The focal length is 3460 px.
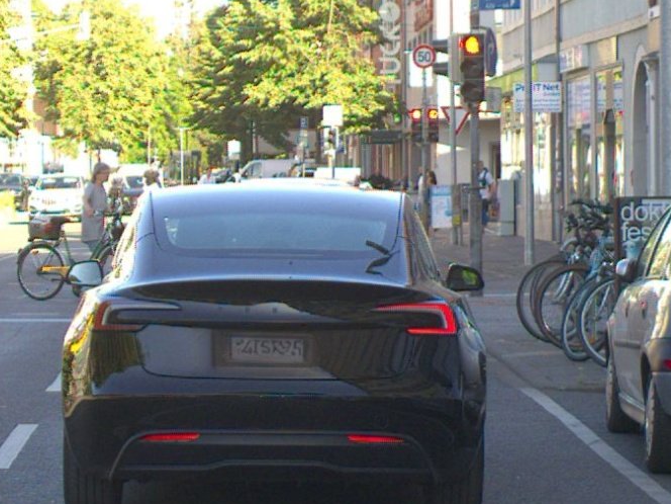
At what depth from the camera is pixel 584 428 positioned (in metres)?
20.3

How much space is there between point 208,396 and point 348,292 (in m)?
0.72

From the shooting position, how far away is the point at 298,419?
14216 mm

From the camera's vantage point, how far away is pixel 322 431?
46.6ft

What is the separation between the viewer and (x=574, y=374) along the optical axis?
2507 centimetres

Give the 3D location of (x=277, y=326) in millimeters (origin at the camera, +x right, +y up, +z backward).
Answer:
(-241, -302, -14241)

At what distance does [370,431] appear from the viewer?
1423 cm

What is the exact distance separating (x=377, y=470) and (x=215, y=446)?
0.67m

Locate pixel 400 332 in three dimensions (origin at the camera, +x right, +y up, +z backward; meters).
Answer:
(0.27, -0.33, -14.40)

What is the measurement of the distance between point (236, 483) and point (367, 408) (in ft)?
2.04

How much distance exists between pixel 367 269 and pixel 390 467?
812 millimetres

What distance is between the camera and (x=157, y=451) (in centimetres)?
1417

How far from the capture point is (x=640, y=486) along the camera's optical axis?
55.7ft

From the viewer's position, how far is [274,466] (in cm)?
1413

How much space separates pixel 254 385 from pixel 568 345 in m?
14.5

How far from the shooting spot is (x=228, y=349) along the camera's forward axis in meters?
13.8

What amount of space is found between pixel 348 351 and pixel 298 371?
251 mm

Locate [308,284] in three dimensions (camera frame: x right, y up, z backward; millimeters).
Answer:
(-109, -134, -14115)
